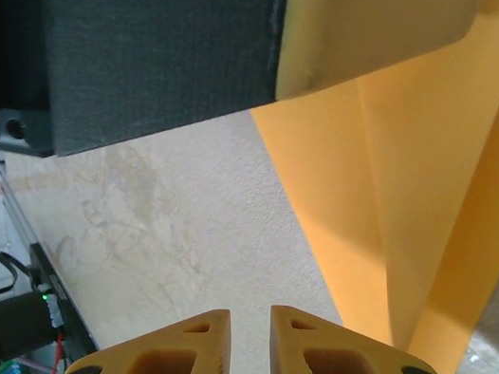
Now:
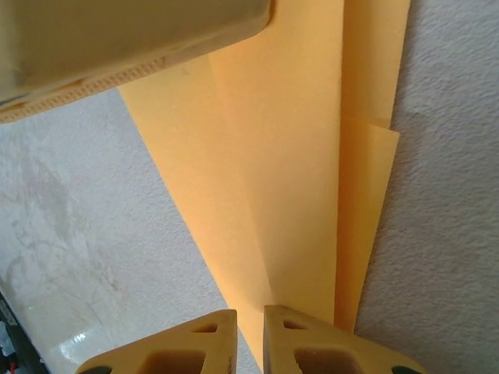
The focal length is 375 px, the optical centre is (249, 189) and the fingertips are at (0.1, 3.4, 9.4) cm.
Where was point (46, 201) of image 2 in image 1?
[130, 184]
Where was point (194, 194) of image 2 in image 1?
[313, 188]
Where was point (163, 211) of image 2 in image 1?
[271, 201]
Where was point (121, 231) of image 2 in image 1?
[216, 217]
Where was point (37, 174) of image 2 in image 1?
[124, 158]
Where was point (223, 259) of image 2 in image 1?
[334, 250]
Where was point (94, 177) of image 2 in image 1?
[193, 165]
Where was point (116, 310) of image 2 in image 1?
[193, 292]
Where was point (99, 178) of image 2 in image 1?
[199, 166]
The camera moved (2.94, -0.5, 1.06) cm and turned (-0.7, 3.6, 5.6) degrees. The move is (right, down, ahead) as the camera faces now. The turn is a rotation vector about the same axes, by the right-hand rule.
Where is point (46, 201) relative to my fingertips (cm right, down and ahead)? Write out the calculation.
Match in image 1: (130, 184)
Lens distortion: small
Corrected for the turn = (130, 184) rotated by (0.7, -3.6, -5.6) degrees = (103, 192)
Parallax in x = 103 − 46 = 57 px
Pixels from centre = 103 − 249 = -146 px
Depth = (focal length × move right − pixels from centre × move ahead) ÷ parallax = (375 × 2.94 − (-146) × 1.06) ÷ 57 = (1102.5 − (-154.76)) ÷ 57 = 1257.26 ÷ 57 = 22.1 cm
Right of the camera = (x − centre x) × depth ÷ focal length = (46 − 249) × 22.1 ÷ 375 = -12.0 cm
Down from the camera = (y − centre y) × depth ÷ focal length = (201 − 189) × 22.1 ÷ 375 = 0.7 cm
From the fingertips = (right, down, depth) − fingertips = (-12.0, 0.7, 22.1) − (0.1, 3.4, 9.4) = (-12.1, -2.7, 12.7) cm
Between the fingers? no
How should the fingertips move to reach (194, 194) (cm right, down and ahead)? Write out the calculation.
Match in image 1: (313, 188)
Lens distortion: small
Corrected for the turn = (313, 188) rotated by (0.7, -3.6, -5.6) degrees = (288, 178)
Parallax in x = 288 − 194 = 94 px
Pixels from centre = 288 − 249 = 39 px
Depth = (focal length × move right − pixels from centre × move ahead) ÷ parallax = (375 × 2.94 − 39 × 1.06) ÷ 94 = (1102.5 − 41.34) ÷ 94 = 1061.16 ÷ 94 = 11.3 cm
Right of the camera = (x − centre x) × depth ÷ focal length = (194 − 249) × 11.3 ÷ 375 = -1.7 cm
Down from the camera = (y − centre y) × depth ÷ focal length = (194 − 189) × 11.3 ÷ 375 = 0.2 cm
From the fingertips = (right, down, depth) − fingertips = (-1.7, 0.2, 11.3) − (0.1, 3.4, 9.4) = (-1.8, -3.2, 1.9) cm
Between the fingers? no
